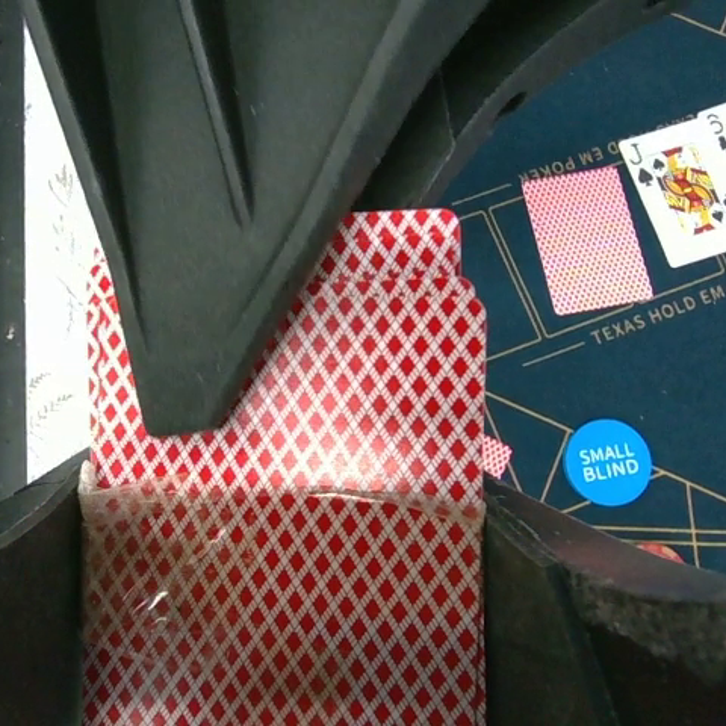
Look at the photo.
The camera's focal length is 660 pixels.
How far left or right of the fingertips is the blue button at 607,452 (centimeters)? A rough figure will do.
Maybe 20 cm right.
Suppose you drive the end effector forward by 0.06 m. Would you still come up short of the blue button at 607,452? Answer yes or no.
Yes
